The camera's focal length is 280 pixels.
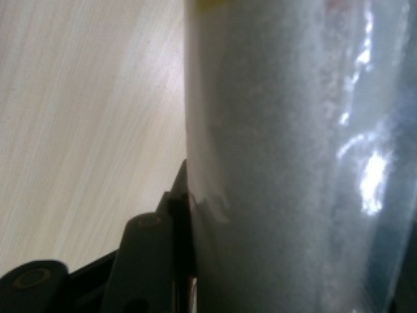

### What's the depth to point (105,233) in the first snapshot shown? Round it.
0.34 m

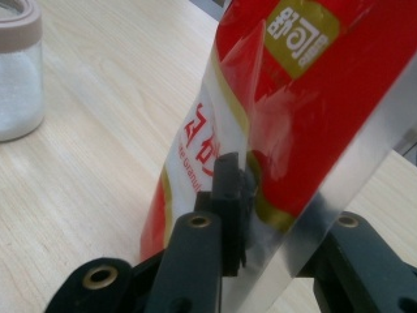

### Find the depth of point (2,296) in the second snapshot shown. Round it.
0.16 m

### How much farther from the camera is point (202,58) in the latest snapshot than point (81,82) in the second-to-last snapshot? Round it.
0.25 m

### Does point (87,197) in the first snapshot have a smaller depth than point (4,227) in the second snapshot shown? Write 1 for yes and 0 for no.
0

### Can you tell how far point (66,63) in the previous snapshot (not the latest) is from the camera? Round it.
0.20 m

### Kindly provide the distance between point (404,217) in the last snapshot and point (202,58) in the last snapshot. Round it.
0.37 m

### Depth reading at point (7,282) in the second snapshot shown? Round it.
0.17 m

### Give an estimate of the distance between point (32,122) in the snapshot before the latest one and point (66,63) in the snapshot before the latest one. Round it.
0.05 m

